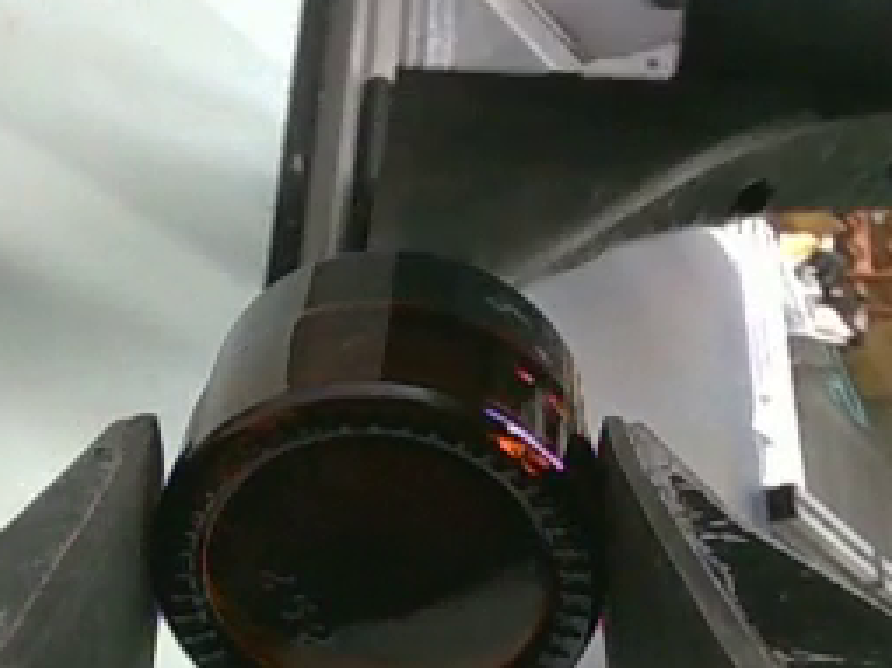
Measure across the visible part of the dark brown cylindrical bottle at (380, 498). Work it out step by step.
Real size ≈ 4.1 cm
Endpoints: (166, 498), (589, 498)
Size in pixels = 589 − 166 = 423 px
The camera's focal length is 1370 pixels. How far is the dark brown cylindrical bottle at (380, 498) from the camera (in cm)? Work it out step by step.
Depth = focal length × real size / size in pixels = 1370 × 4.1 / 423 = 13.3 cm
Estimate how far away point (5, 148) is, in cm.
55.4
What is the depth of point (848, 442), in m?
3.453
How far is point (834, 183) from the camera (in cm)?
24.9
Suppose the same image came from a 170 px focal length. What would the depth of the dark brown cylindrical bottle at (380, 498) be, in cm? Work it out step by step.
Depth = focal length × real size / size in pixels = 170 × 4.1 / 423 = 1.6 cm
